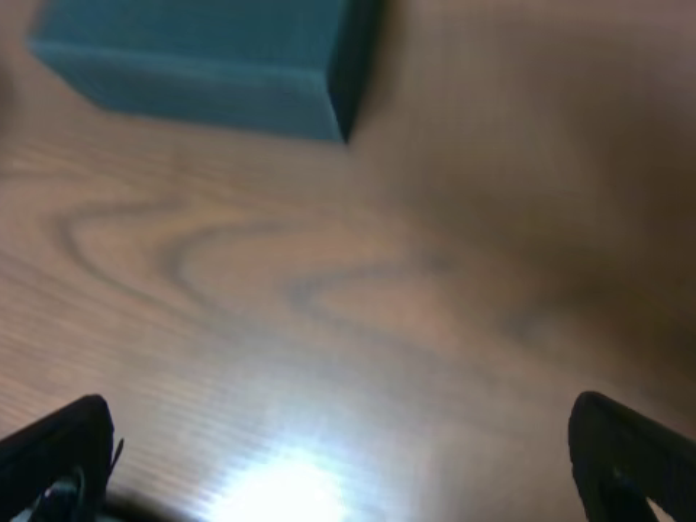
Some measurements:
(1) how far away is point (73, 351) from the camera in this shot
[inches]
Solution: 12.9 in
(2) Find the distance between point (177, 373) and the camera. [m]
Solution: 0.313 m
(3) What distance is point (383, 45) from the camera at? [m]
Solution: 0.341 m
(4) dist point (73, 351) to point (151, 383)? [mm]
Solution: 66 mm
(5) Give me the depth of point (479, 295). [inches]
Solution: 11.6 in
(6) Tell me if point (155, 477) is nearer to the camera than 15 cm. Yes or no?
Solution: No
